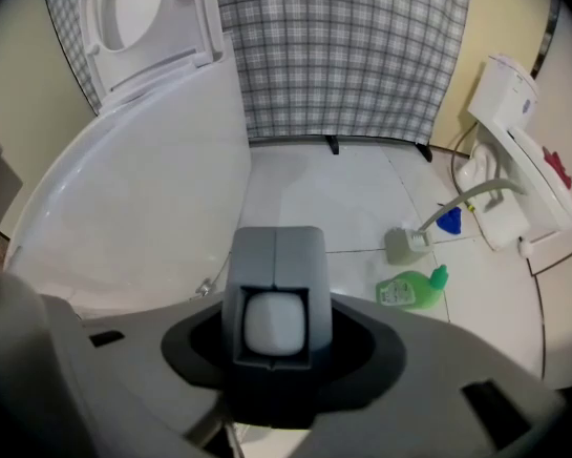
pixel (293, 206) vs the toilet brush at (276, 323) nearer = toilet brush at (276, 323)
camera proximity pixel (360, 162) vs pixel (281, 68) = pixel (281, 68)
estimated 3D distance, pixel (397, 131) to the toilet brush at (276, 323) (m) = 0.937
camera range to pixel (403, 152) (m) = 0.684
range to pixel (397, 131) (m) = 0.611
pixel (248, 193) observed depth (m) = 0.610
